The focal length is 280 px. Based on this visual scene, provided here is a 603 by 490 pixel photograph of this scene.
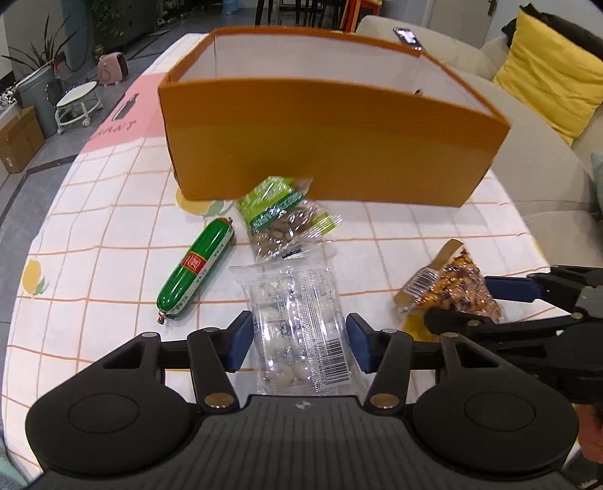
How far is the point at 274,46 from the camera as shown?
29.9 centimetres

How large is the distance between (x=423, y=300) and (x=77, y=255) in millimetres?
290

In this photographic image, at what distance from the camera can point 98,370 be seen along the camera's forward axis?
0.060m

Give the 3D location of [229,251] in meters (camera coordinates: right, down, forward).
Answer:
(-0.058, 0.000, 0.216)

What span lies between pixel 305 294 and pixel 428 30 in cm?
125.1

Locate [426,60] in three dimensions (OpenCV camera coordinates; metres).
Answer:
(0.173, -0.267, 0.298)

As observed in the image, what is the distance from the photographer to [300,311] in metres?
0.147

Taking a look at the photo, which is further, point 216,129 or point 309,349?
point 216,129

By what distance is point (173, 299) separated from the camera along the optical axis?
167 mm

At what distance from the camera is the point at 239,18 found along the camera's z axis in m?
2.859

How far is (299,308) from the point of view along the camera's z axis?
0.485ft

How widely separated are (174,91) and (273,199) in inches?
4.20

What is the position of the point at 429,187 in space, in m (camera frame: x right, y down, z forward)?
(0.124, -0.062, 0.250)

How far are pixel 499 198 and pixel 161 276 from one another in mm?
395

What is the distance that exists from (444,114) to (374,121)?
0.059 m

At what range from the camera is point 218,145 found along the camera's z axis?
19.6 centimetres

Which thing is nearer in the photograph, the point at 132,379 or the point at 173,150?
the point at 132,379

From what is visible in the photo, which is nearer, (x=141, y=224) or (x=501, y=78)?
(x=141, y=224)

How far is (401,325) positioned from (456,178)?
0.156 m

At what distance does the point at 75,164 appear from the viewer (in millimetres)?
267

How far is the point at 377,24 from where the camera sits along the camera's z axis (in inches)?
30.31

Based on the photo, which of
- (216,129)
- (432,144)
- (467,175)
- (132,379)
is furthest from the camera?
(467,175)

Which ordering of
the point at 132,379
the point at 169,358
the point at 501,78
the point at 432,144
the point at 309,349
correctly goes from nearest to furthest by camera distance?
the point at 132,379 < the point at 169,358 < the point at 309,349 < the point at 432,144 < the point at 501,78
